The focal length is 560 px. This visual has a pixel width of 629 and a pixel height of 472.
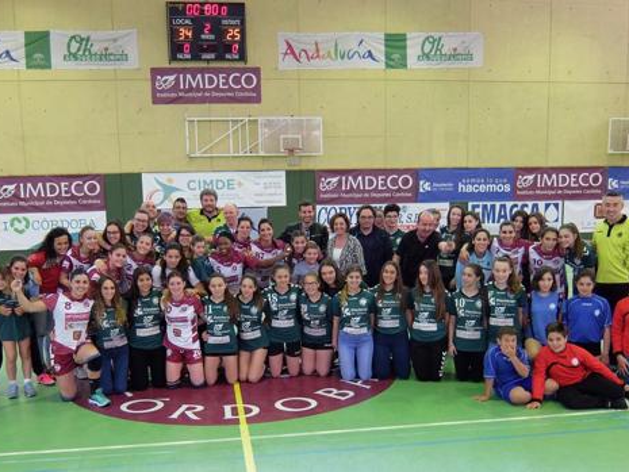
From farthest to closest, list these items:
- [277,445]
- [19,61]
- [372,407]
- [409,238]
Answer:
[19,61], [409,238], [372,407], [277,445]

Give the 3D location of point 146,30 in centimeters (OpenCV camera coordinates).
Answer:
(-400, -490, 1320)

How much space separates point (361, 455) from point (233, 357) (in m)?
2.01

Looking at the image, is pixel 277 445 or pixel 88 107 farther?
pixel 88 107

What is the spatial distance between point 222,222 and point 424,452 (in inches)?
170

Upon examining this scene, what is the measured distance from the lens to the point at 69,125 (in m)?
13.2

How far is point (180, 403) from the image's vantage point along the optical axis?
5366 mm

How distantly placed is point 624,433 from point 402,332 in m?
2.16

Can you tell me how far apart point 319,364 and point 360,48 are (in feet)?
33.1

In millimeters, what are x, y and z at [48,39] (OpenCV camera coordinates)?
(-6237, -4591, 12869)

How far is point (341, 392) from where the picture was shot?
564cm

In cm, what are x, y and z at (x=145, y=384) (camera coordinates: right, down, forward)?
(-176, 155, 576)

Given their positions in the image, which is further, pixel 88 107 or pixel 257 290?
pixel 88 107

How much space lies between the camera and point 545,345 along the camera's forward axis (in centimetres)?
556

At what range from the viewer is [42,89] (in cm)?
1302

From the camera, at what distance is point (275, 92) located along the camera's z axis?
547 inches

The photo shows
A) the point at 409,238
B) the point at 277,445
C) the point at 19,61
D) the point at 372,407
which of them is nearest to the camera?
the point at 277,445

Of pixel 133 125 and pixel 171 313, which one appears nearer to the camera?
pixel 171 313

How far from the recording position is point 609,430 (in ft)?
15.6

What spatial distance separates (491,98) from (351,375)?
1108 centimetres

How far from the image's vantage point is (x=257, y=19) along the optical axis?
13.6 m

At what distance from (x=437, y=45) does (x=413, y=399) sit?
11230 mm

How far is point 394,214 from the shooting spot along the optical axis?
7238 mm
